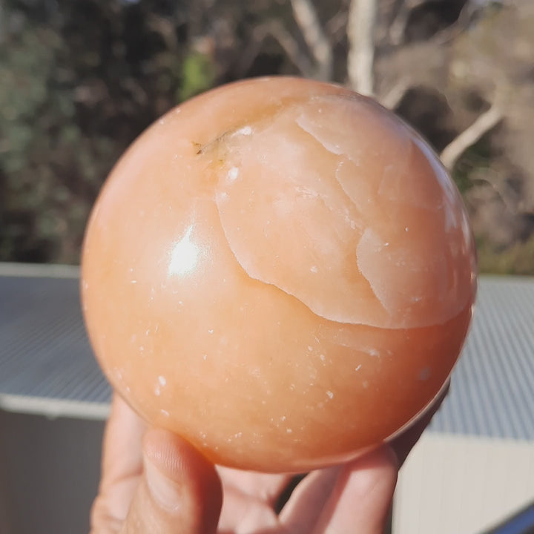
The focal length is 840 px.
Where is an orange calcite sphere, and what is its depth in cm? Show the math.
Pixel: (277, 274)
Edge pixels: (84, 268), (473, 279)
Size in pixels = sqrt((473 - 84)^2 + (279 - 268)^2) = 389 px
True size: about 9.4 cm
Depth = focal length * true size / size in pixels = 840 * 9.4 / 389 = 20.3 cm
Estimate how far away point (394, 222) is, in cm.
20.1
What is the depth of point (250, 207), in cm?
19.8
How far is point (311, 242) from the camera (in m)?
0.196
